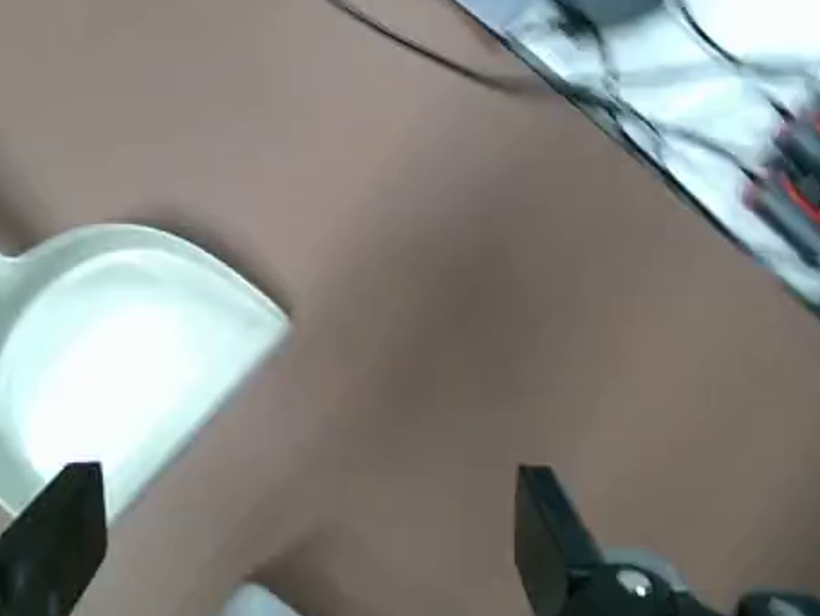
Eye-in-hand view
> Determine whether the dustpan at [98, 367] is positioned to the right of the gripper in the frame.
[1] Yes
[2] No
2
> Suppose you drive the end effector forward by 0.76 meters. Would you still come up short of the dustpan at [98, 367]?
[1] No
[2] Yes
1
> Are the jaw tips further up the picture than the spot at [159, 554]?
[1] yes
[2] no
1
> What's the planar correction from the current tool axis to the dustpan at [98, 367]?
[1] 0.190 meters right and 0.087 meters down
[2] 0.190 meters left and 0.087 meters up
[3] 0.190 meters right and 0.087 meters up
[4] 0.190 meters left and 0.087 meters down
4
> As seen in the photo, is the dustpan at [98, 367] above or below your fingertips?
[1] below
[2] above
2
